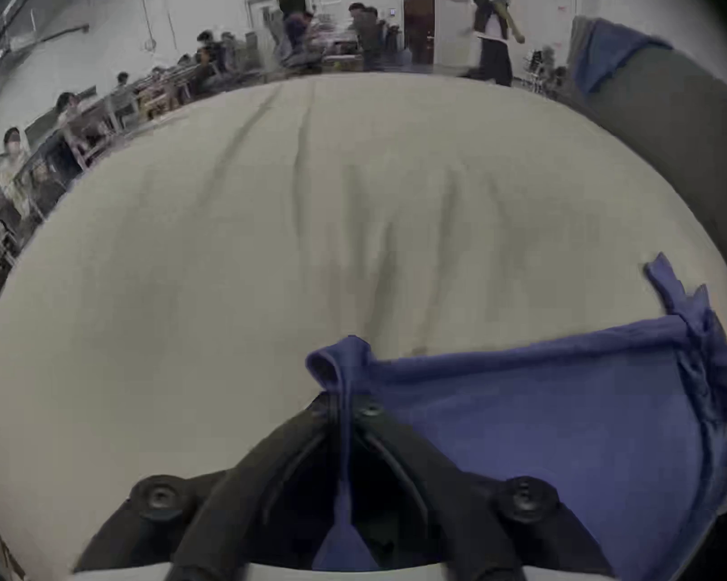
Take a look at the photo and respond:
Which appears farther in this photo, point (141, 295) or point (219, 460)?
point (141, 295)

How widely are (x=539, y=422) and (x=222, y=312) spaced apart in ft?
0.675

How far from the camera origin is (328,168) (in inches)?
10.70

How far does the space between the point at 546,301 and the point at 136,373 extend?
1.047ft

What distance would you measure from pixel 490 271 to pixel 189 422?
23.8 centimetres

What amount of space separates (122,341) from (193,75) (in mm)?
5019

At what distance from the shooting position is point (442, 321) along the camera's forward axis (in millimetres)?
164

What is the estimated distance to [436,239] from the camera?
20.6 centimetres

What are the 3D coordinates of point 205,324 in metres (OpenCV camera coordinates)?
(-0.112, 0.025, 0.159)

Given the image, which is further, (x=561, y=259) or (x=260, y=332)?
(x=561, y=259)

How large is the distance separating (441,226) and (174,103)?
17.878 feet

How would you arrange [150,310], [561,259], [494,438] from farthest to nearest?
[561,259], [150,310], [494,438]

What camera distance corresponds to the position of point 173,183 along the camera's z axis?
0.280 metres

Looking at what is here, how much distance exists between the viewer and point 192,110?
0.585 m

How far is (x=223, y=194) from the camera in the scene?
0.250 meters

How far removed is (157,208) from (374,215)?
0.276m

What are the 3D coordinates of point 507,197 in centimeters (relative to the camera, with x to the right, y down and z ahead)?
(16.4, -10.2, 24.8)

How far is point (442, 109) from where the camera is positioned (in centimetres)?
43.3

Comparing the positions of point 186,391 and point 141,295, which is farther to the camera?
point 141,295

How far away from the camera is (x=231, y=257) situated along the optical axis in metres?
0.194

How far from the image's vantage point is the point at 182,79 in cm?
259.1

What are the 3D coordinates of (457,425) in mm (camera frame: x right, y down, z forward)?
(43, 61, 101)

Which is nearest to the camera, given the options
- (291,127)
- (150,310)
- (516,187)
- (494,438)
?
(494,438)
